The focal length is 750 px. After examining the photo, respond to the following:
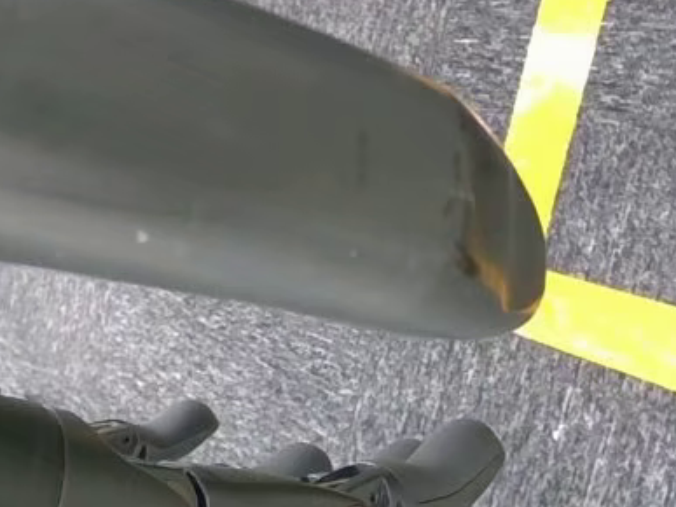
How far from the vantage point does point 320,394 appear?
2.524 feet

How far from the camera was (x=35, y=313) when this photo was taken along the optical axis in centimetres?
119.7

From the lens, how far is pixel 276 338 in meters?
0.824

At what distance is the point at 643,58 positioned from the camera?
0.599 metres

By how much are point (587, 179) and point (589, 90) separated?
0.073m

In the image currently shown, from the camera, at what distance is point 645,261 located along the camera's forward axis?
57.9cm

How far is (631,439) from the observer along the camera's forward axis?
56.6 cm

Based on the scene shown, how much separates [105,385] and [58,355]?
0.142 metres

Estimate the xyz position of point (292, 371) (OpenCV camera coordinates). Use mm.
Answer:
(-50, 126, 801)

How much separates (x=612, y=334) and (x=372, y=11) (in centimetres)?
41.3

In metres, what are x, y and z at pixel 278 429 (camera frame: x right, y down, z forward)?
(-0.065, 0.189, 0.802)

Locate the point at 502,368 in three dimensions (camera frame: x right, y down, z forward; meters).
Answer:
(0.137, 0.097, 0.642)

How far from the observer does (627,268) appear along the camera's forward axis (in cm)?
58.8

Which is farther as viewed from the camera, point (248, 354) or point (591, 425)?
point (248, 354)

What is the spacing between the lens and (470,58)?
706 mm

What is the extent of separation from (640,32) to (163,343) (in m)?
0.649

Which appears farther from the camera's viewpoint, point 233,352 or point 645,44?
point 233,352

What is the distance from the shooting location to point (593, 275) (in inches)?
23.78

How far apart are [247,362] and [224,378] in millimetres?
41

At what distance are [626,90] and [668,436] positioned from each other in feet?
0.870
